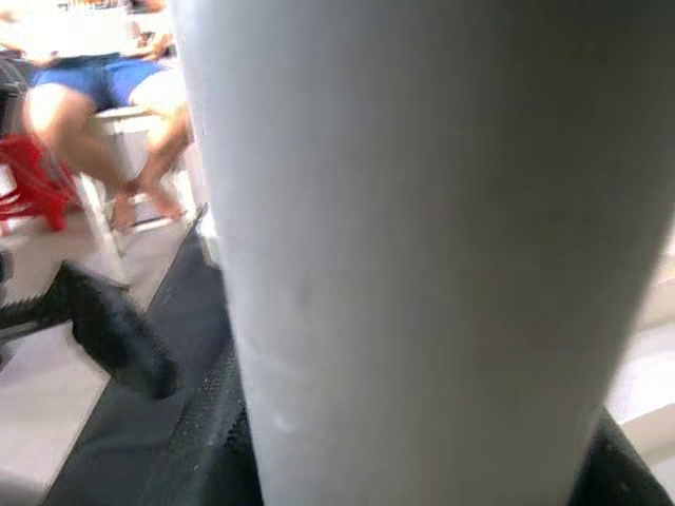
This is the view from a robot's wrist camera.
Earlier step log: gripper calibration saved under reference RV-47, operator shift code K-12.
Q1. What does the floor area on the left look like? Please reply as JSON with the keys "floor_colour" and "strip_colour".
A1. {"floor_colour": "light grey-beige", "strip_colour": "black"}

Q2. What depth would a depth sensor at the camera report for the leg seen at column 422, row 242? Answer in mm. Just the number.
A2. 49

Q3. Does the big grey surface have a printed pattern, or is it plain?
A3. Plain, with soft shading

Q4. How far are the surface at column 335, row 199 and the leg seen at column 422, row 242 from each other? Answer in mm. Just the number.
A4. 11

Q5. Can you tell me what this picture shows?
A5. A large, smooth grey object fills most of the close-up view, with a seated person in blue shorts, something red and a black object on the left.

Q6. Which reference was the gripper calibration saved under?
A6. The gripper calibration was saved under reference RV-47.

